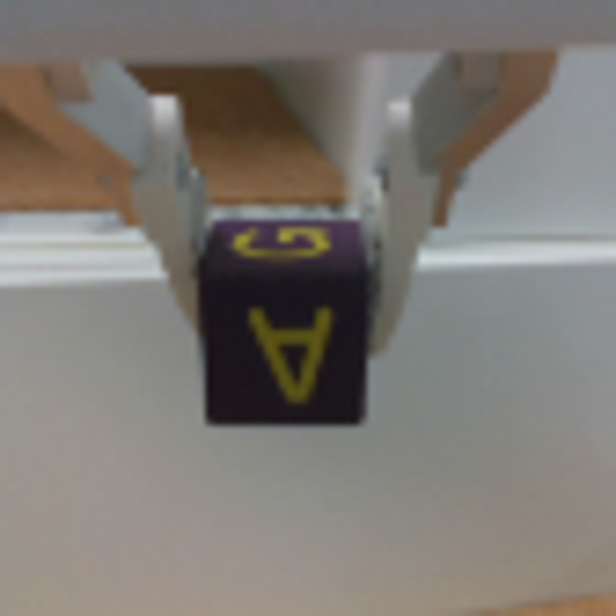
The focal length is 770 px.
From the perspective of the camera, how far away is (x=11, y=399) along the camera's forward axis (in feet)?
1.17

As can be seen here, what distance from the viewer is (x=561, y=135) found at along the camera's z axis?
1.139 feet

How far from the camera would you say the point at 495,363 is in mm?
383

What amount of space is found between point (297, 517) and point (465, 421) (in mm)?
104

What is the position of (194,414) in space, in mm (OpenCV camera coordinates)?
(-58, 51, 373)

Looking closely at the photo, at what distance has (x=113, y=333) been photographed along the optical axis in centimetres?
34.6

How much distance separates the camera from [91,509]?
0.40m

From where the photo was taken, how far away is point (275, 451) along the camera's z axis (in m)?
0.39

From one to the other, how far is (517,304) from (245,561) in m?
0.20

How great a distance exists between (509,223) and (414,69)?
3.53 inches

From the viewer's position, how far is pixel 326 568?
439 mm

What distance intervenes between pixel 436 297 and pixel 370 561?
0.565ft

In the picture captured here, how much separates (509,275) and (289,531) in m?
0.18

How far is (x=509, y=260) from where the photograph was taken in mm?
360

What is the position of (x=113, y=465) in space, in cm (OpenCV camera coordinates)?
(-10.0, 7.8, 38.3)

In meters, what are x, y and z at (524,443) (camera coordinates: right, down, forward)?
(0.112, 0.072, 0.414)

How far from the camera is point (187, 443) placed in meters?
0.38

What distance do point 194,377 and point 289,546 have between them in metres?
0.12
